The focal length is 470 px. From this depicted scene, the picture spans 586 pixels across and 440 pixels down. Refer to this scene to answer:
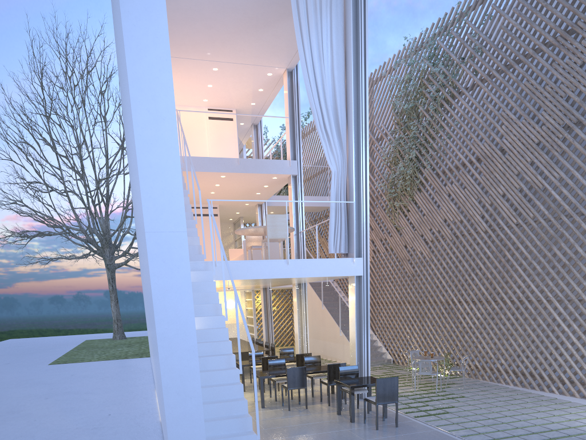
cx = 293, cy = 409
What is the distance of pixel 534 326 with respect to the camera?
483 centimetres

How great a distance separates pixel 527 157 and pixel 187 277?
4.13 metres

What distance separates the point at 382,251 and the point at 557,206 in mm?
2834

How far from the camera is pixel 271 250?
5743 mm

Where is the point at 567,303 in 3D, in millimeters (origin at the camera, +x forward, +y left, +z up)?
(4480, -2611, 1004)

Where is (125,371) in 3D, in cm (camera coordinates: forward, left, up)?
(774, 276, 62)

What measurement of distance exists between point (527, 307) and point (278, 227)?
274 cm

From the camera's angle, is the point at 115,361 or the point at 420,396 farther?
the point at 115,361

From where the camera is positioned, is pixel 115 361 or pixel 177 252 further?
pixel 115 361

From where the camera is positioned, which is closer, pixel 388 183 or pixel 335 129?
pixel 335 129

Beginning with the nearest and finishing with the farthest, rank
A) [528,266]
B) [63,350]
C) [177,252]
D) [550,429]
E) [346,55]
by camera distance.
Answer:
[177,252]
[550,429]
[346,55]
[528,266]
[63,350]

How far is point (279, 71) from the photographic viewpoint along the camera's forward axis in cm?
575

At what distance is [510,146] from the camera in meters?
4.82

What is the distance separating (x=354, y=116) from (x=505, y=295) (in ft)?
7.93

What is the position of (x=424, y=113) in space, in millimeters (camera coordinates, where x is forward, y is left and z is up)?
(5864, -1636, 3687)

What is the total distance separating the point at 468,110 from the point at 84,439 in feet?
17.4

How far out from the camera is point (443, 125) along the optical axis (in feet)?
18.4

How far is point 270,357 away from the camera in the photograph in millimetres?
5348

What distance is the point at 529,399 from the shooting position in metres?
4.53

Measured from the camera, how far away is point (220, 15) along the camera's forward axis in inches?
179

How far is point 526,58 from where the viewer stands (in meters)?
4.54

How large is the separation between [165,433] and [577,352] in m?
3.93

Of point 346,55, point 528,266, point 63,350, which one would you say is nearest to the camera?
point 346,55
